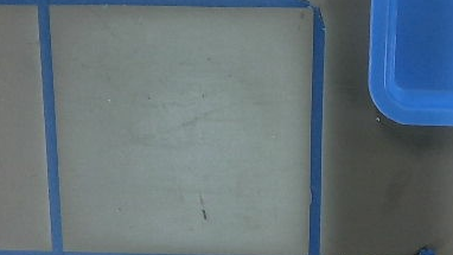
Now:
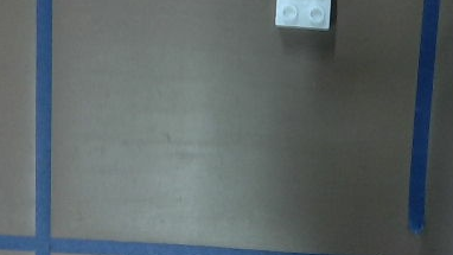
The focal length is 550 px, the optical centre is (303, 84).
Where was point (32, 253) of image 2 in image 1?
[36, 7]
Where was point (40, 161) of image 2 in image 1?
out of view
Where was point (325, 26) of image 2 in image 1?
out of view
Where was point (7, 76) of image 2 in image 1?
out of view
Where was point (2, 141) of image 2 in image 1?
out of view
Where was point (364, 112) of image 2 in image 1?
out of view
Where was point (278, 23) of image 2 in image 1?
out of view
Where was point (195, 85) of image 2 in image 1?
out of view
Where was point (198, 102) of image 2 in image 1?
out of view
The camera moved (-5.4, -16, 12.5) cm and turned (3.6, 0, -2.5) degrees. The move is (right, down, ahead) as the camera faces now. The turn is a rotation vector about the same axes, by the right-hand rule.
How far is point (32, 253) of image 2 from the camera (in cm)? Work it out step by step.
In image 1: (36, 7)
Lens distortion: small
Corrected for the turn = (36, 7) rotated by (-3.6, 0, 2.5) degrees = (41, 31)
Shift in y = 31 − 253 = -222 px
Pixels from centre = 31 − 84 = -53 px
Depth = (focal length × move down − pixels from centre × move ahead) ÷ shift = (550 × (-16) − (-53) × 12.5) ÷ (-222) = (-8800 − (-662.5)) ÷ (-222) = -8137.5 ÷ (-222) = 36.7 cm
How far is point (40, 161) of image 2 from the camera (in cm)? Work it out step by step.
In image 1: out of view, so can't triangulate
Depth ≈ 35.9 cm
